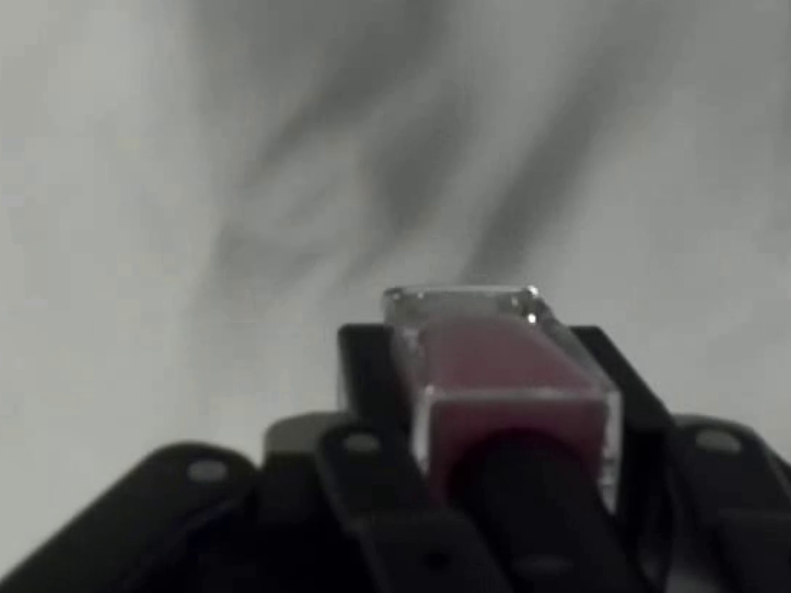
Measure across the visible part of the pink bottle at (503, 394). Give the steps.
Physical size ~ 2.7 cm
Edge pixels: (407, 394), (618, 394)
Size in pixels = 618 - 407 = 211 px
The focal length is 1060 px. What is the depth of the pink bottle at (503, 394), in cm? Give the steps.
Depth = focal length * physical size / size in pixels = 1060 * 2.7 / 211 = 13.6 cm
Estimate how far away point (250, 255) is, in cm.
22.3
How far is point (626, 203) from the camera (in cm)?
21.7
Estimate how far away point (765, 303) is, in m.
0.224
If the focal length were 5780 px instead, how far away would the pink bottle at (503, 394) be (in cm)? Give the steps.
Depth = focal length * physical size / size in pixels = 5780 * 2.7 / 211 = 74.0 cm
